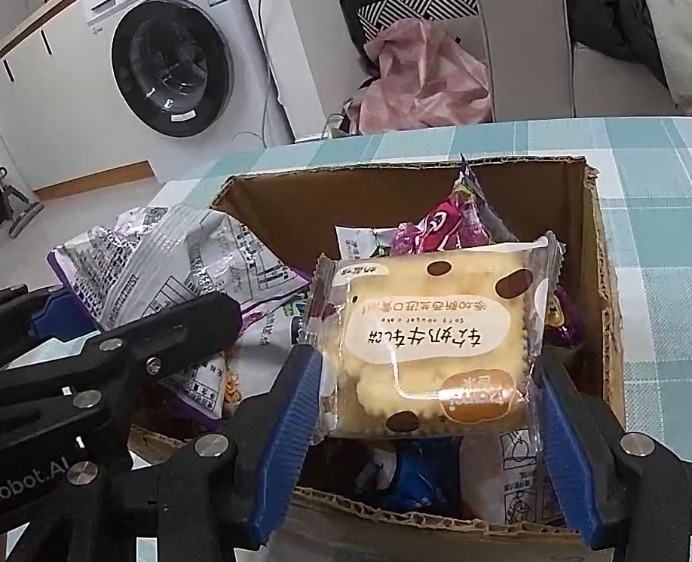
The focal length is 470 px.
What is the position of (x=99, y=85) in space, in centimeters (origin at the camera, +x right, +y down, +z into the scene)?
(-108.8, -78.7, 164.5)

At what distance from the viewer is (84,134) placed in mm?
1889

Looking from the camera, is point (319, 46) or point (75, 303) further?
point (319, 46)

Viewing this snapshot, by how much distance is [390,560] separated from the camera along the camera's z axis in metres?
0.192

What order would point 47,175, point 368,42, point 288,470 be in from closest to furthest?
point 288,470 → point 368,42 → point 47,175

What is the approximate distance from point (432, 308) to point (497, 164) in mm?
111

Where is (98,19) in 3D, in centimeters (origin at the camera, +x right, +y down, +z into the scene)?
(-97.7, -92.7, 135.2)

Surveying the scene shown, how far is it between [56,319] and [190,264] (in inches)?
2.79

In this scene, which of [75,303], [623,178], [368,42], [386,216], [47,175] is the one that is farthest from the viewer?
[47,175]

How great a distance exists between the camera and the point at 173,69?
1.504 meters

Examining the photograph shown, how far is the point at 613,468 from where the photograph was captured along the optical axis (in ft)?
0.222

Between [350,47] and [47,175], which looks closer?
[350,47]

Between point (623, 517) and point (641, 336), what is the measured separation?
21.8cm

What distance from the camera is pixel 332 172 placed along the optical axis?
24.6cm

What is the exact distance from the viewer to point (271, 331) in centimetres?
16.3

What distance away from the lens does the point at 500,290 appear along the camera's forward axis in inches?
4.77

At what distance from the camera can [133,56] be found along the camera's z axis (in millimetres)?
1395

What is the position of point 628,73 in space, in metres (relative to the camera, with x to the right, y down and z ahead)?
(0.643, -0.481, 0.849)

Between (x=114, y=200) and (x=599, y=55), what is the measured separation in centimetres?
203.7

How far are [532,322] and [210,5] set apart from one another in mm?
1505

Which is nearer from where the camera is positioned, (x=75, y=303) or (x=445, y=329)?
(x=445, y=329)

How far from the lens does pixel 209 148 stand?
1691 mm

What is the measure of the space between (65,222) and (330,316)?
2413 millimetres
